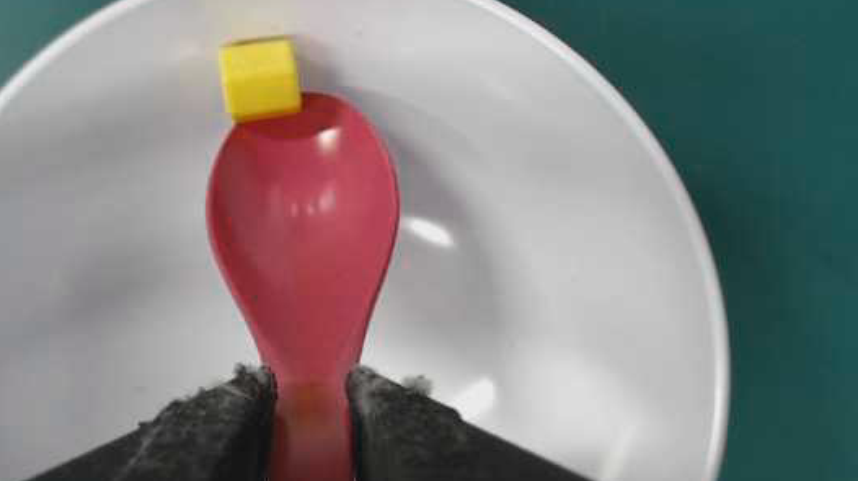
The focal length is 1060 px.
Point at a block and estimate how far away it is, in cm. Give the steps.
Pixel: (260, 77)
Opposite edges: (255, 40), (266, 117)
Apparent size = sqrt((266 - 255)**2 + (117 - 40)**2) = 78 px
Actual size ~ 1.5 cm
Distance = focal length * actual size / apparent size = 1060 * 1.5 / 78 = 20.4 cm
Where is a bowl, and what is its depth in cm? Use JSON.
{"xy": [548, 282], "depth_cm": 22.9}
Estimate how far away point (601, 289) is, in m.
0.218
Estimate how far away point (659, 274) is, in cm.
20.4
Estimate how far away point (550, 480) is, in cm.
10.2
